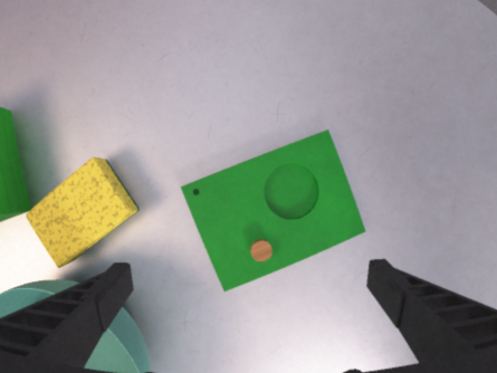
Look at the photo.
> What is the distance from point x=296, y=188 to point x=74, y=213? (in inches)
8.0
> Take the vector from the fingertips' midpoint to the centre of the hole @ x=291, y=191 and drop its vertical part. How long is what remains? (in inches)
2.4
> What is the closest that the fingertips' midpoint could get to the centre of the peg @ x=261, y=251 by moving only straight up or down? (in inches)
1.1
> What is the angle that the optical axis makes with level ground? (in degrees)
86
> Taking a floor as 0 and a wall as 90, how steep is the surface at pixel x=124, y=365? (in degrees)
0
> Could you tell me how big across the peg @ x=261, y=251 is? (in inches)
0.7
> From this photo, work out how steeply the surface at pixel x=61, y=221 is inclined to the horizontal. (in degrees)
0
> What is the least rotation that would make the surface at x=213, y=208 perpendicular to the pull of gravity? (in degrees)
0
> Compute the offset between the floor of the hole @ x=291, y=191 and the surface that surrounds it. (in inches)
0.3
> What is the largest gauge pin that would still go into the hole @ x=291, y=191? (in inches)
2.0
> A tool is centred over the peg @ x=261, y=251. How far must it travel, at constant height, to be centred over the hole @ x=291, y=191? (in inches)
2.3
